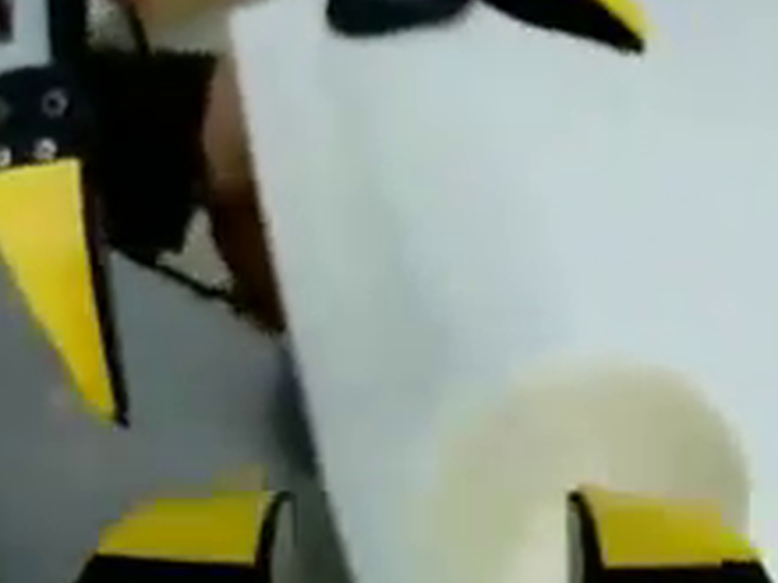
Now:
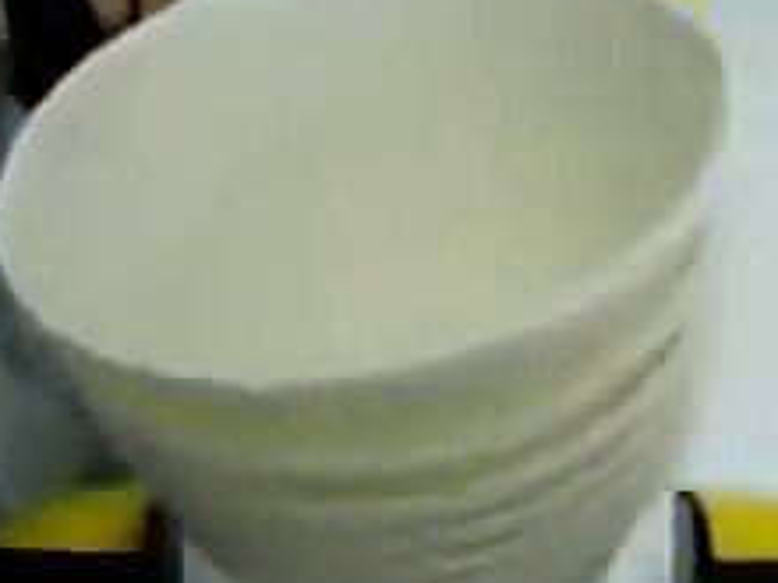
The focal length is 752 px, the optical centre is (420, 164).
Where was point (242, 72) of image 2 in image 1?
[484, 446]
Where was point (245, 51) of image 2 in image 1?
[484, 434]
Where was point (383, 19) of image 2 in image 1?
[558, 399]
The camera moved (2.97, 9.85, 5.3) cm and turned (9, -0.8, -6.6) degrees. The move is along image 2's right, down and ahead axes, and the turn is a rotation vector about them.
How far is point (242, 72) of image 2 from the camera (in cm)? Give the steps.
Match in image 1: (484, 446)
Lens distortion: too large to triangulate
Depth ≈ 9.2 cm
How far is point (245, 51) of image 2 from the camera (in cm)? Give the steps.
Match in image 1: (484, 434)
Lens distortion: too large to triangulate
Depth ≈ 9.2 cm
